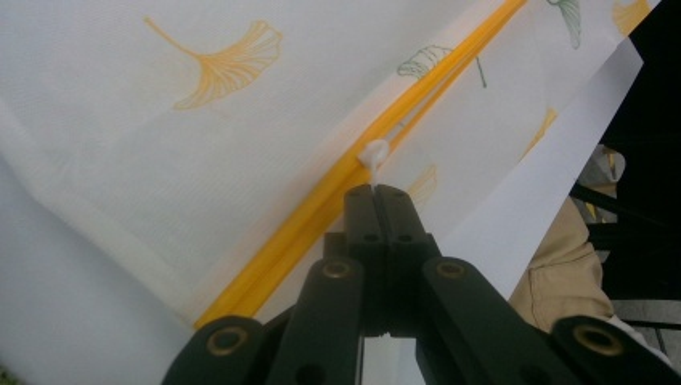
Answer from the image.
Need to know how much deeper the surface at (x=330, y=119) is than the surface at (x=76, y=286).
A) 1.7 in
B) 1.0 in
A
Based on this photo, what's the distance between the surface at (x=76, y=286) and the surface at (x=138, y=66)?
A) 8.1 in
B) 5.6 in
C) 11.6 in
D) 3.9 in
D
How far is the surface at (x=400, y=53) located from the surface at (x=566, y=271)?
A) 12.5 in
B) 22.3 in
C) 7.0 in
A
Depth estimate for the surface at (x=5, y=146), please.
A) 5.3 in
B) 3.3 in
A
